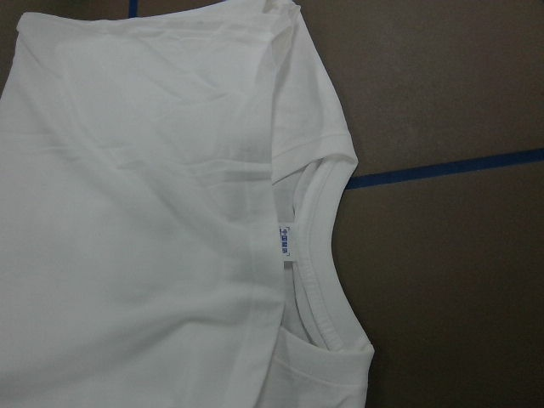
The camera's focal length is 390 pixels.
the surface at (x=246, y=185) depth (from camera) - 32.8 centimeters
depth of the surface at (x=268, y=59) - 37.4 centimeters
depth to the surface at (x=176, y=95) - 38.2 centimeters
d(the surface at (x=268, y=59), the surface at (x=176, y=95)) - 9.5 centimeters
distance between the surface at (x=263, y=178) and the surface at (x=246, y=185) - 1.5 centimeters
